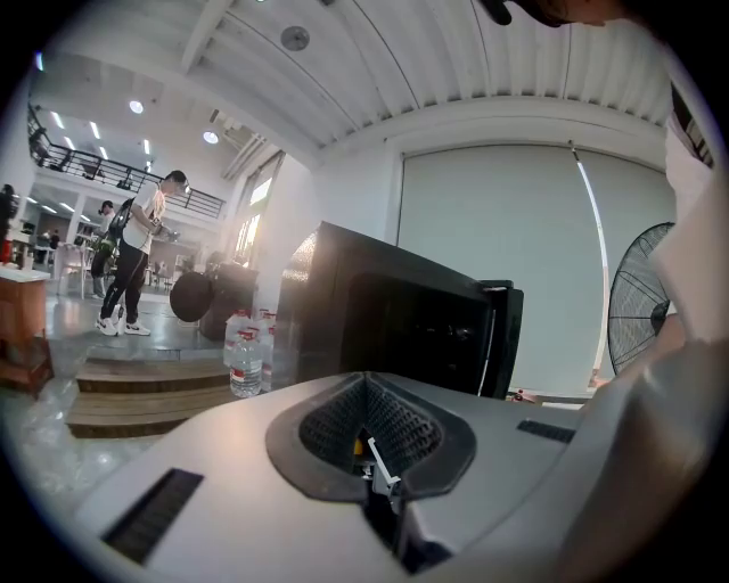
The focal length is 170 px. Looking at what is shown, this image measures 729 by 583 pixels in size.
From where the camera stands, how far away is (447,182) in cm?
146.4

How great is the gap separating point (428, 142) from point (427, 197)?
2.342 feet

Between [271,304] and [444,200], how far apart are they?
98.17 inches

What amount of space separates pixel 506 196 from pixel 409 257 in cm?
173.5

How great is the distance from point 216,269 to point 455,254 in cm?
250.8

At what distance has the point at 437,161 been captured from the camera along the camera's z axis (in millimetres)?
1532

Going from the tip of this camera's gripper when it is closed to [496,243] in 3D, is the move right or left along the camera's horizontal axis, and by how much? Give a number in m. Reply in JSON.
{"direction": "right", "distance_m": 1.075}

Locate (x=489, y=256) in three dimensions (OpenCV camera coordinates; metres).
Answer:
(1.018, -0.280, 1.228)

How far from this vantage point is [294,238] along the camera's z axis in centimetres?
218.3

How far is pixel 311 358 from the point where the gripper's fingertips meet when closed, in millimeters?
65

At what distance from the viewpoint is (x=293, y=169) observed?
257.3cm

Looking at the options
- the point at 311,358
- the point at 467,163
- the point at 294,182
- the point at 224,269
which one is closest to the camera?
the point at 311,358

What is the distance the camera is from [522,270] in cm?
108.0

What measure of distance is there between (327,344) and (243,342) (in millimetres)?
1459

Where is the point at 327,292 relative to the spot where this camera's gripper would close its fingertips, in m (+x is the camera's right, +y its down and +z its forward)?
(-0.041, -0.052, 0.039)

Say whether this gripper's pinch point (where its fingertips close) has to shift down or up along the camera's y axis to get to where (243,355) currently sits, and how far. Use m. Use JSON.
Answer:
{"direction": "down", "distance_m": 0.475}

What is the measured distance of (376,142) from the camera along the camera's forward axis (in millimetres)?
1716

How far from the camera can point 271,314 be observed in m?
1.63

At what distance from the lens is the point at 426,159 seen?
5.246 feet

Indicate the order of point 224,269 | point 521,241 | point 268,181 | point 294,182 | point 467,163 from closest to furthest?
point 521,241, point 467,163, point 224,269, point 294,182, point 268,181

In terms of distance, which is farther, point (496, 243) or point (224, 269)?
point (224, 269)

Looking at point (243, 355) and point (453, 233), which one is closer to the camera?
point (243, 355)

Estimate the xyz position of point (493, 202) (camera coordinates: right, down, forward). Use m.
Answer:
(1.142, -0.791, 1.226)

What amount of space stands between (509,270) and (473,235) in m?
0.42

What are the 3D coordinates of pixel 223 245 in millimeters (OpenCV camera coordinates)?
(-4194, -1348, 4182)

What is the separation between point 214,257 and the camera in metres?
3.80

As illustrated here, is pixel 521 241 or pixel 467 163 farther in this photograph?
pixel 467 163
